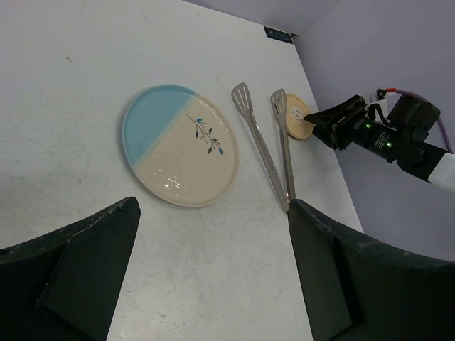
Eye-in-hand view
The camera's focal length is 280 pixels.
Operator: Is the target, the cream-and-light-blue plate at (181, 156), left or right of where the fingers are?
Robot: left
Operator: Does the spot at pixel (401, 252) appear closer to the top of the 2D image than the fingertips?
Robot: no
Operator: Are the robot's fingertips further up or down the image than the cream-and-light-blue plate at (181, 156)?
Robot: down
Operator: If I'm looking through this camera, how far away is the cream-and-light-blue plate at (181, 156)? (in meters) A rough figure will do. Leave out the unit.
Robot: 0.44
